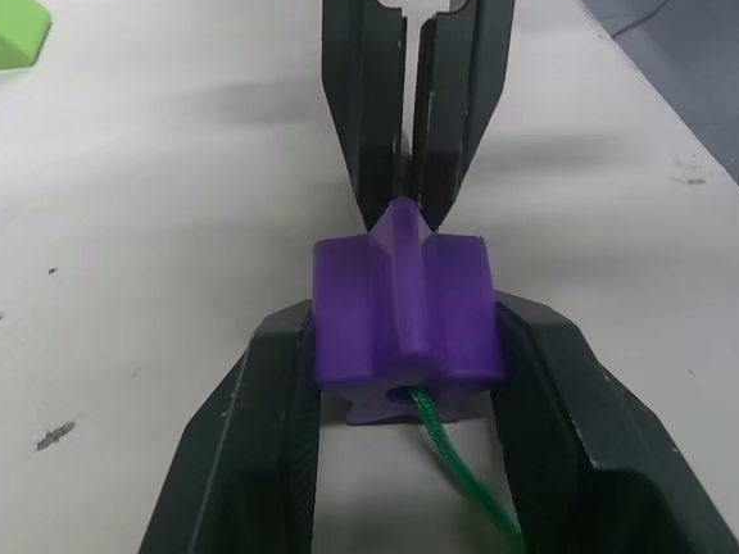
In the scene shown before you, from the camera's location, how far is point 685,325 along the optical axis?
107 mm

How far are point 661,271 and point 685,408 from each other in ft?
0.105

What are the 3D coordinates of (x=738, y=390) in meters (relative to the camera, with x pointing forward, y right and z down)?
(0.099, 0.071, 0.022)

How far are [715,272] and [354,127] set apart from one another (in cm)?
8.7

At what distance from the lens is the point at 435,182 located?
101 millimetres

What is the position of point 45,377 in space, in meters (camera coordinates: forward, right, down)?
(0.105, -0.068, 0.021)

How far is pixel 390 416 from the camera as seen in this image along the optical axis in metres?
0.093

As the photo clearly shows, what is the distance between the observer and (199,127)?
147 millimetres

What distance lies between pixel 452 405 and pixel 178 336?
6.0 centimetres

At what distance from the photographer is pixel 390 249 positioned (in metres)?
0.080

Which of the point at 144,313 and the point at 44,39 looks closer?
the point at 144,313

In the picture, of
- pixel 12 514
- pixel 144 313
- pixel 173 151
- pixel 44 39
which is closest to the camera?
pixel 12 514

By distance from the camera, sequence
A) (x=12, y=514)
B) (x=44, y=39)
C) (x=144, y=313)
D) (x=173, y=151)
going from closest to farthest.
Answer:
1. (x=12, y=514)
2. (x=144, y=313)
3. (x=173, y=151)
4. (x=44, y=39)

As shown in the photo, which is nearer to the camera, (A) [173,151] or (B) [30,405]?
(B) [30,405]

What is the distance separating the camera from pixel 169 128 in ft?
0.482

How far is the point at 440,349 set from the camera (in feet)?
0.252

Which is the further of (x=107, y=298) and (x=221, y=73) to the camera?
(x=221, y=73)

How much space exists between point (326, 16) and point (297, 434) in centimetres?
7.3

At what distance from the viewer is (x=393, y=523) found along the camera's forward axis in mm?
88

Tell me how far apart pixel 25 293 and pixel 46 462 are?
43mm

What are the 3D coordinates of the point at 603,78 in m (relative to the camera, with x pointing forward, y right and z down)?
(0.154, 0.072, -0.061)

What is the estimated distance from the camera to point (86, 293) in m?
0.116

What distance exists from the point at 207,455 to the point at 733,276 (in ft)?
0.379
